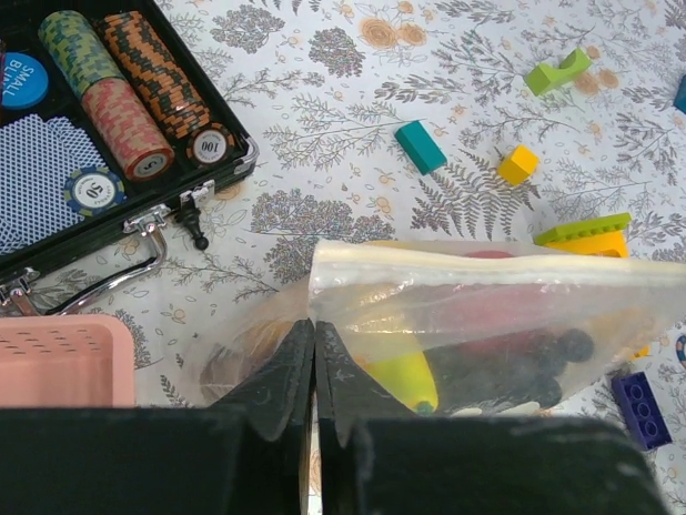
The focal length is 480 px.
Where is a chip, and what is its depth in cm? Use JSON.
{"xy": [94, 193], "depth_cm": 33.9}
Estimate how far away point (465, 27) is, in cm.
54.2
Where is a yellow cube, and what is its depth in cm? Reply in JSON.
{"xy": [520, 165], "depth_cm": 46.1}
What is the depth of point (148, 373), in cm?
33.7
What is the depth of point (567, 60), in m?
0.545
